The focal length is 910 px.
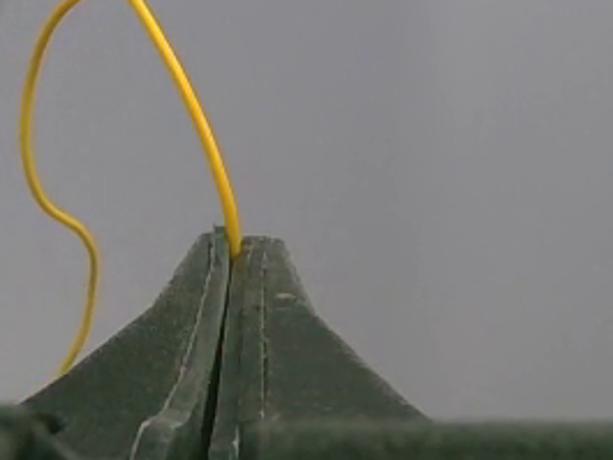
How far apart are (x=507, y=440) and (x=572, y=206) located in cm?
68.9

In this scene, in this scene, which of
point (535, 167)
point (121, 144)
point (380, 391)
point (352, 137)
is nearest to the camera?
point (380, 391)

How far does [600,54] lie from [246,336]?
62.0cm

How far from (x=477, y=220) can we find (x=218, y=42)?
265 mm

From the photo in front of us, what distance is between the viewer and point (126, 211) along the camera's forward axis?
851 mm

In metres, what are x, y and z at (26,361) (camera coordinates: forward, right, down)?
(0.938, -0.288, 0.134)

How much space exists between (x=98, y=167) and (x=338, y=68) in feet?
0.858

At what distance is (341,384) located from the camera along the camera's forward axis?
3.46 inches

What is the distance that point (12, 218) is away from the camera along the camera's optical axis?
90.3 cm

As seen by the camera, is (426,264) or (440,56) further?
(426,264)

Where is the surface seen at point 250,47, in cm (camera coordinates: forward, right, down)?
(75.9, -4.7, -15.6)

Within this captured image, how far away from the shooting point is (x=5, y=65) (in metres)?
0.862

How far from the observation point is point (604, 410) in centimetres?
72.6

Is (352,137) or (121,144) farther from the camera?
(121,144)

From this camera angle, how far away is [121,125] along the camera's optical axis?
83.1 cm

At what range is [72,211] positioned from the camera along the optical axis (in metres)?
0.873

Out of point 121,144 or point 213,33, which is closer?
point 213,33

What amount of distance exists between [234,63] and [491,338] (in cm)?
31.2

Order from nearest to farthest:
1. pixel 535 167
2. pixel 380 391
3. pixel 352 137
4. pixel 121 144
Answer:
pixel 380 391
pixel 535 167
pixel 352 137
pixel 121 144

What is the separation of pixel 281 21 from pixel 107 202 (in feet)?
0.818

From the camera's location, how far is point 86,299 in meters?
0.895

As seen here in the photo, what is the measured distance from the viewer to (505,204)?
714mm

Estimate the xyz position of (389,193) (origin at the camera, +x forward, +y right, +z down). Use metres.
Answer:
(0.746, 0.068, -0.031)
